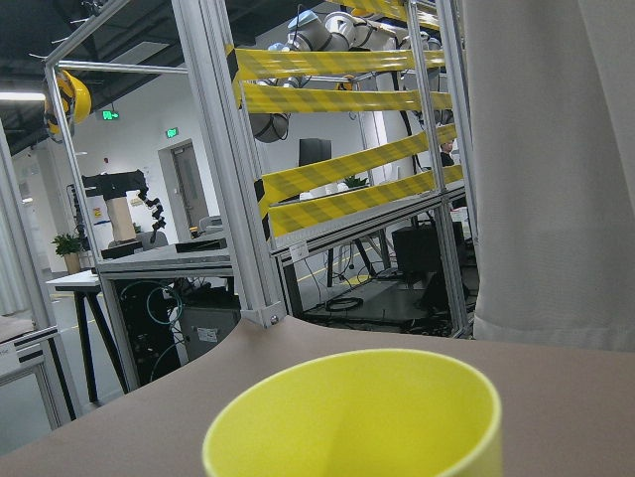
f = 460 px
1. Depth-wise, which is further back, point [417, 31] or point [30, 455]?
Comparing point [417, 31] with point [30, 455], the object at greater depth is point [417, 31].
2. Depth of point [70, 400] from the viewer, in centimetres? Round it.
In this image, the depth of point [70, 400] is roughly 93 cm.
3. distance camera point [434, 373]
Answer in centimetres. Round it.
From the viewpoint of this photo, point [434, 373] is 14 cm away.
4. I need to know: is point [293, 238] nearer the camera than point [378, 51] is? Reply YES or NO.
YES
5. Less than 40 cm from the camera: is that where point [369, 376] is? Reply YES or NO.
YES
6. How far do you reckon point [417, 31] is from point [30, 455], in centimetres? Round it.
The actual distance between point [417, 31] and point [30, 455] is close to 224 cm.
